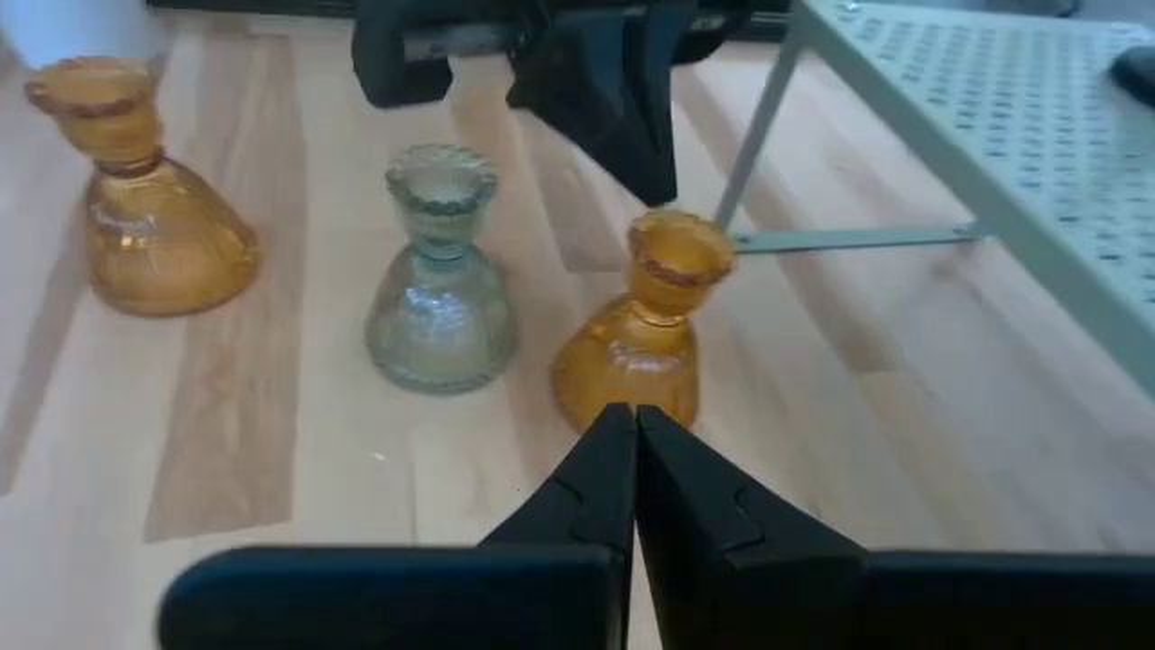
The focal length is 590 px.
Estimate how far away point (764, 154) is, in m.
0.420
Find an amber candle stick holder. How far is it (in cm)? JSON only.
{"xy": [174, 253], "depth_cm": 24.7}
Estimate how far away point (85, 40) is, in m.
0.333
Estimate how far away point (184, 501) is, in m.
0.207
